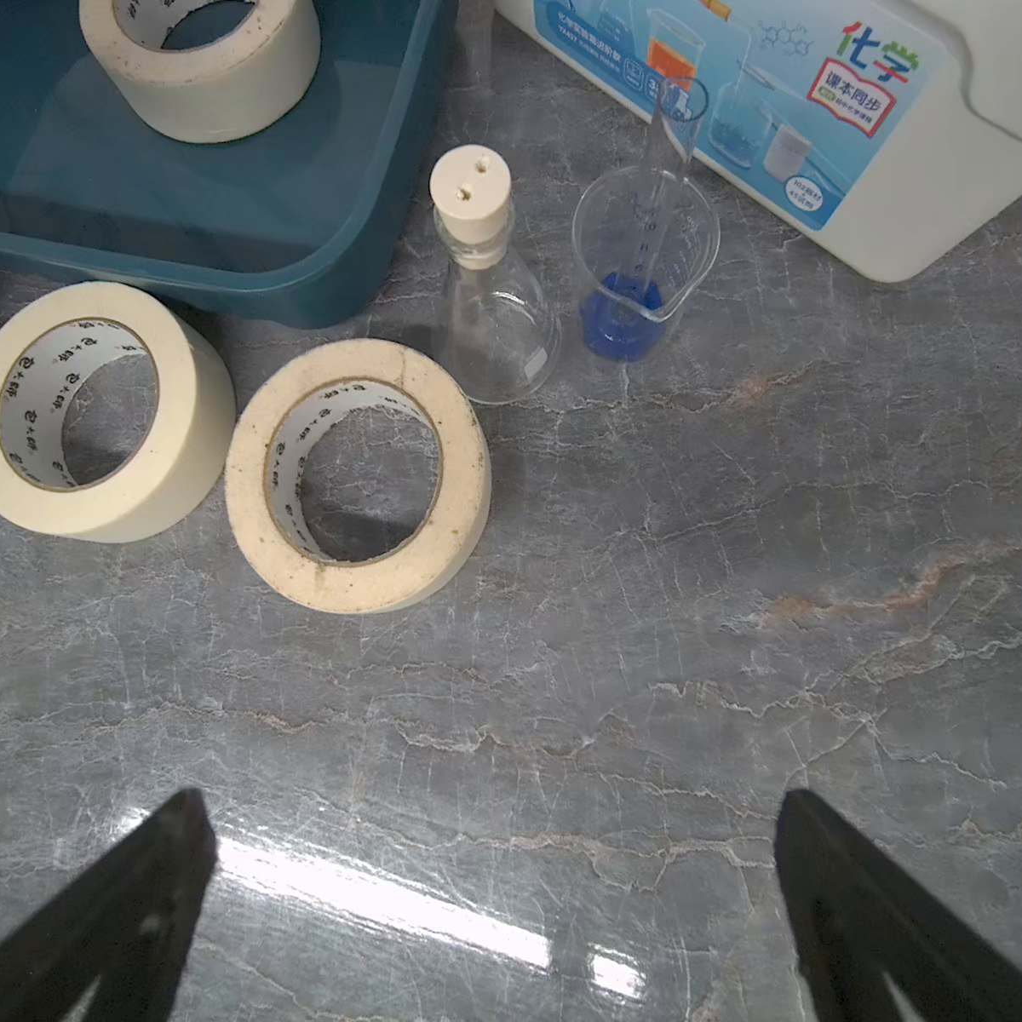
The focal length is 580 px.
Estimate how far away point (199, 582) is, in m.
0.289
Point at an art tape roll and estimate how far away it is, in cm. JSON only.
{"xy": [341, 377], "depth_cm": 26.5}
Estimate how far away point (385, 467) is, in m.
0.293
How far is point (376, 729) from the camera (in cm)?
26.9
